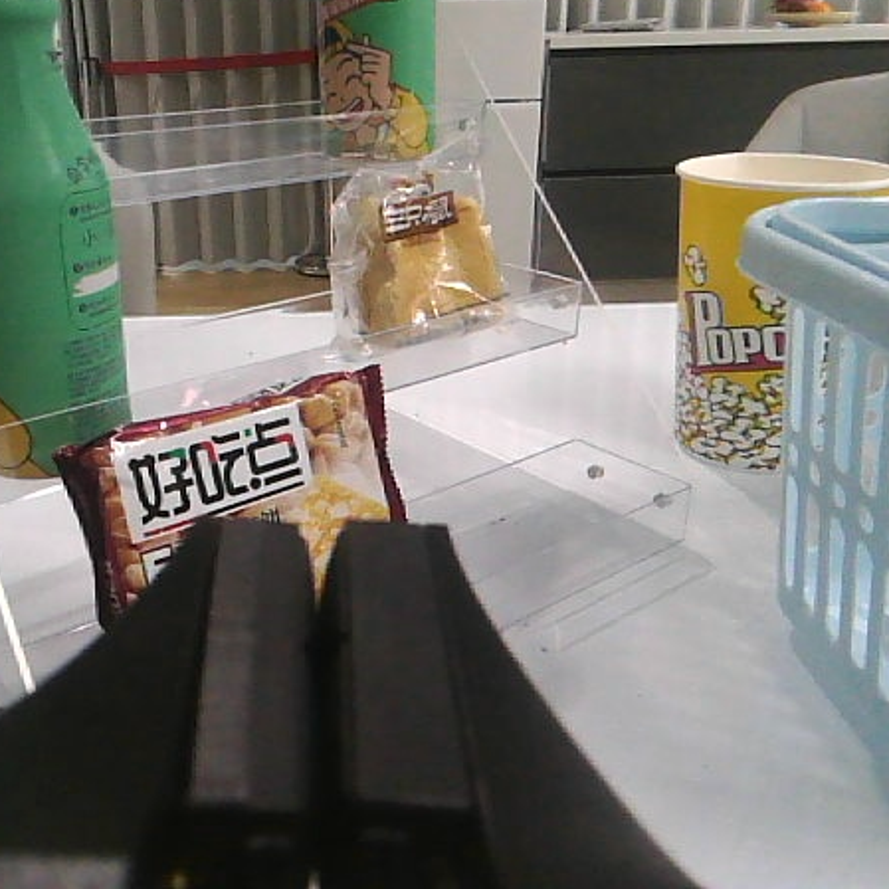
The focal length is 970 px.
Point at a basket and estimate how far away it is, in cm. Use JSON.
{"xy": [876, 436], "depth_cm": 34.2}
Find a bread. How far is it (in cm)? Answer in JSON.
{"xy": [420, 244], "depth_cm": 49.8}
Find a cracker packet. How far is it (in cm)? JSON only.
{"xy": [244, 495], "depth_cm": 37.1}
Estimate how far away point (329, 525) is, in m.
0.39
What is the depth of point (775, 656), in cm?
42.6
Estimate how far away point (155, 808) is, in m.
0.07
